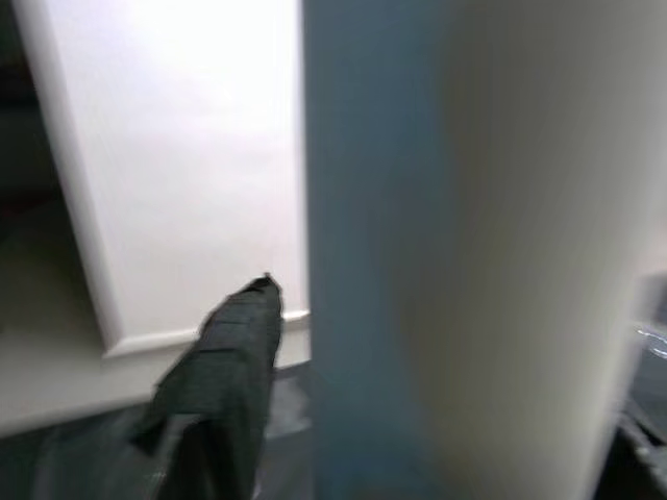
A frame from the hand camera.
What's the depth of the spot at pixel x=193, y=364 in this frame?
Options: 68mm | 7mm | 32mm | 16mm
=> 68mm
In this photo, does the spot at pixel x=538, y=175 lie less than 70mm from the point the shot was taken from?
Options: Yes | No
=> Yes
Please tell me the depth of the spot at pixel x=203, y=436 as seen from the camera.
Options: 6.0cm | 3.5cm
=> 6.0cm
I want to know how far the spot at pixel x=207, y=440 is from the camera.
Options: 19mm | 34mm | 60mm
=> 60mm
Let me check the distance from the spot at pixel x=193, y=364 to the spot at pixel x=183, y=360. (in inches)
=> 0.1in.
